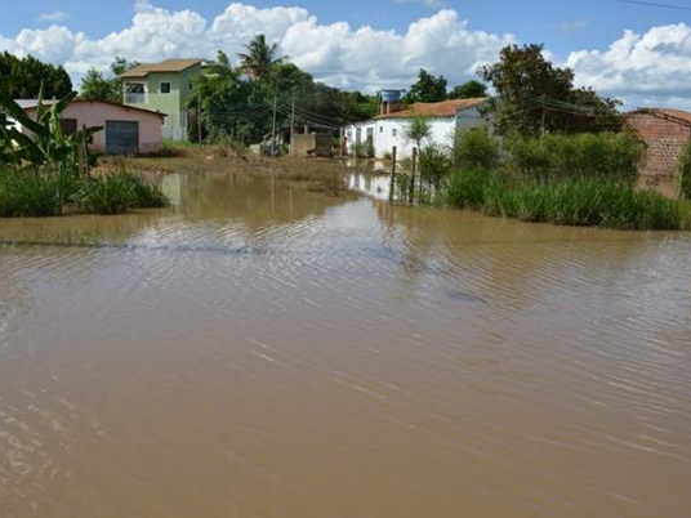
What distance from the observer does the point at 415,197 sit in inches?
743

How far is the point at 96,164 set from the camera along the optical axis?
17415mm

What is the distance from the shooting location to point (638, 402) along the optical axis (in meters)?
5.21

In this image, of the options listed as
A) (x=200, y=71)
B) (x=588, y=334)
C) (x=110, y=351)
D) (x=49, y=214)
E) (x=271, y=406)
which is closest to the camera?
(x=271, y=406)

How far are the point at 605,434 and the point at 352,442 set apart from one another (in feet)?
5.65

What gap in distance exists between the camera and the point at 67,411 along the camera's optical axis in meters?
4.63

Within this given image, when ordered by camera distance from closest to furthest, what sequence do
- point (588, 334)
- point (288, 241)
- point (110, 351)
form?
point (110, 351), point (588, 334), point (288, 241)

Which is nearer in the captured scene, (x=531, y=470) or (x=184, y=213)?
(x=531, y=470)

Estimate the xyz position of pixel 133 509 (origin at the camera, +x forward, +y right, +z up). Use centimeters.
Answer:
(353, -109, -129)

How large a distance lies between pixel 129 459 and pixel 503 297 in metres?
5.51

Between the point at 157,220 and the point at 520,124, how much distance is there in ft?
61.5

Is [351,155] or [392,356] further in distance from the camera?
[351,155]

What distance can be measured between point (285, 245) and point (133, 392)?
6580 millimetres

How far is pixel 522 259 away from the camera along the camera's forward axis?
437 inches

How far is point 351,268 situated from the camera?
31.8ft

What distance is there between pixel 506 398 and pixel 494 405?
181 mm

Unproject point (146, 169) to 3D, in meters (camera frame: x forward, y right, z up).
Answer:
(28.27, -8.18, 3.68)

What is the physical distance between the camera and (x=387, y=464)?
4105mm

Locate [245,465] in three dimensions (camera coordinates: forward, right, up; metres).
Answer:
(4.03, -0.58, -1.21)

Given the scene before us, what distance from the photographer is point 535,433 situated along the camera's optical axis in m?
4.61

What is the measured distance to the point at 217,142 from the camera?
144 feet

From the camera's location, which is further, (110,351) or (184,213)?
(184,213)

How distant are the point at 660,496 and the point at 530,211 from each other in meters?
12.4
